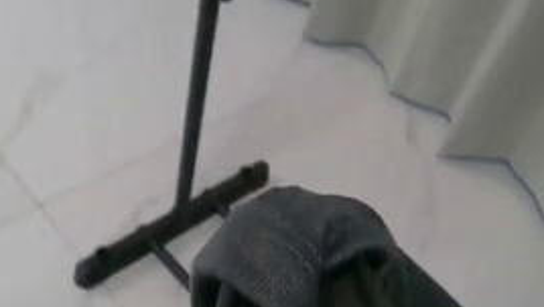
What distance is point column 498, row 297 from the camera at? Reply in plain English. The z-distance from the camera to point column 498, row 297 is 1.15 m.
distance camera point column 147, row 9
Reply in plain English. The camera's distance to point column 147, row 9 comes out to 1.49 m.
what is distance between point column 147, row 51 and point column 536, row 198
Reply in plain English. Straight-line distance, point column 147, row 51 to point column 536, row 198: 0.84 m.
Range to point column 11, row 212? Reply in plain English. Measured from the camera, point column 11, row 212 is 1.06 m away.
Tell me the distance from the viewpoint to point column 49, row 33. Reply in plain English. The distance from the camera to point column 49, row 33 is 1.38 m.
